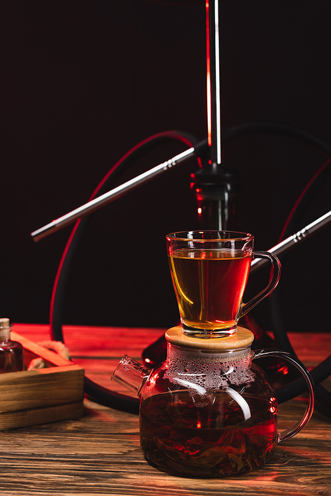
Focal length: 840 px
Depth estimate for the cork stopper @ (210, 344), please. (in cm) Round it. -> Roughly 81 cm.
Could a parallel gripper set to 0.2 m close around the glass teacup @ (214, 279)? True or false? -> True.
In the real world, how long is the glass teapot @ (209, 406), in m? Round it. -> Somewhere around 0.20 m.
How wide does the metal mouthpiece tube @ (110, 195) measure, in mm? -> About 13 mm across.
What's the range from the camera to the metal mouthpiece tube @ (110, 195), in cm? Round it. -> About 102 cm.
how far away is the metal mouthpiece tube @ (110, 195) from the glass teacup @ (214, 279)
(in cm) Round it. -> roughly 25 cm
